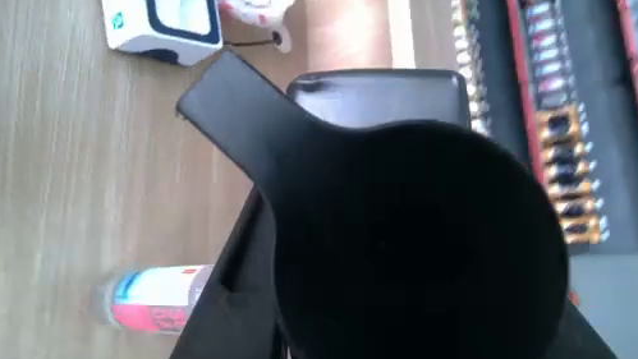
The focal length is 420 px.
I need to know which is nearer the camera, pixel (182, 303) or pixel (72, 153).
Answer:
Pixel (182, 303).
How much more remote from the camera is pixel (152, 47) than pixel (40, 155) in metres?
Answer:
0.086 meters.
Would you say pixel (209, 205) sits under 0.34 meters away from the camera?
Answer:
No.
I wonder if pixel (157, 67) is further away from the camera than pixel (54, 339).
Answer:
Yes.
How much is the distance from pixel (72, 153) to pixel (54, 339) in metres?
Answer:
0.173 meters.
